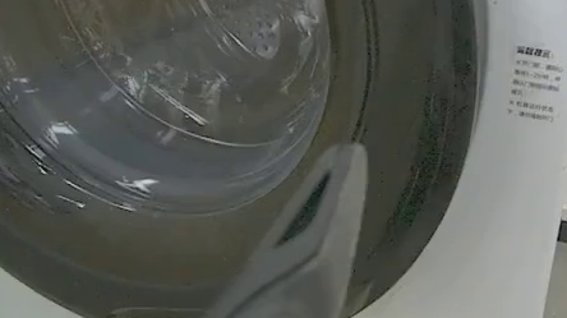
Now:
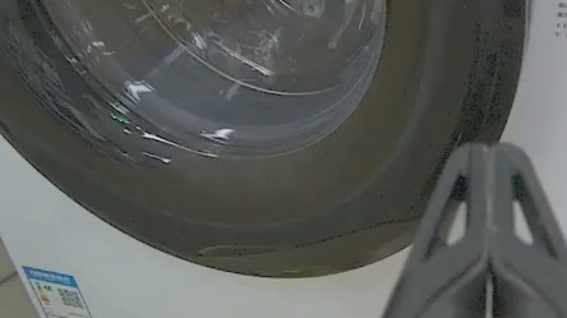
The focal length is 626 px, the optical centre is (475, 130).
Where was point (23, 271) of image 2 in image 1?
out of view
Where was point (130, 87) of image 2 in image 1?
[51, 129]
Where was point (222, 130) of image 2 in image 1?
[146, 181]
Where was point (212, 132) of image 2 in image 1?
[134, 182]
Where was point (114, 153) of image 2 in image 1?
[24, 199]
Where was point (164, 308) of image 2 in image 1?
out of view
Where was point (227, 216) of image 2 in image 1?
[144, 276]
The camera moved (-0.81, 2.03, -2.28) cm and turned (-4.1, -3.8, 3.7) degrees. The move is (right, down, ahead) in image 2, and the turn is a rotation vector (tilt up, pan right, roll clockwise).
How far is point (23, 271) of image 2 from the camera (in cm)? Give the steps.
In image 1: out of view, so can't triangulate
Depth by eye: about 66.1 cm
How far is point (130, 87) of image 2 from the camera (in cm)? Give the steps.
In image 1: (51, 129)
Lens distortion: too large to triangulate
Depth by eye: about 53.3 cm
